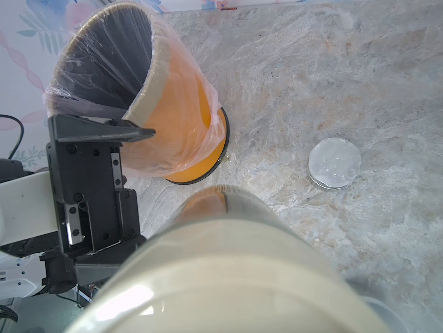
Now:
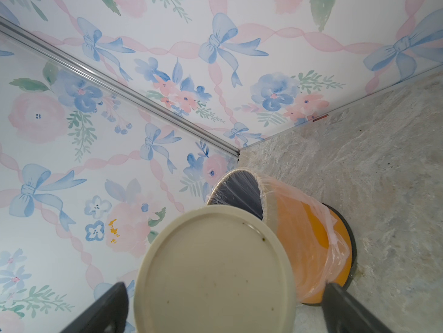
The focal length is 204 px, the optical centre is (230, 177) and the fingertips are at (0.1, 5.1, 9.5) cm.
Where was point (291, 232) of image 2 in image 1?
[179, 94]
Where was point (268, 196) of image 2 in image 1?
[161, 40]
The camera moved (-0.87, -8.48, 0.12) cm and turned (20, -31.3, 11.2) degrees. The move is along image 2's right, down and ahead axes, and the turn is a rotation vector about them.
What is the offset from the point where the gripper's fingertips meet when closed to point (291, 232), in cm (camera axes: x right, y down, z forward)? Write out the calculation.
In image 1: (179, 94)
Lens distortion: small, but non-square pixels can throw off triangulation
Depth ~ 33.4 cm
Right of the camera ~ 10.0 cm
Down from the camera ~ 8.4 cm
From the fingertips = (right, down, depth) - fingertips = (10.0, 8.4, 33.4) - (0.1, 5.1, 9.5) = (9.9, 3.3, 23.9) cm
Between the fingers? no
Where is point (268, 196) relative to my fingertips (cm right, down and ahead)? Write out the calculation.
In image 1: (161, 40)
Lens distortion: small, but non-square pixels can throw off triangulation
Depth ~ 33.4 cm
Right of the camera ~ 6.2 cm
Down from the camera ~ 2.8 cm
From the fingertips = (right, down, depth) - fingertips = (6.2, 2.8, 33.4) - (0.1, 5.1, 9.5) = (6.1, -2.3, 23.9) cm
Between the fingers? no
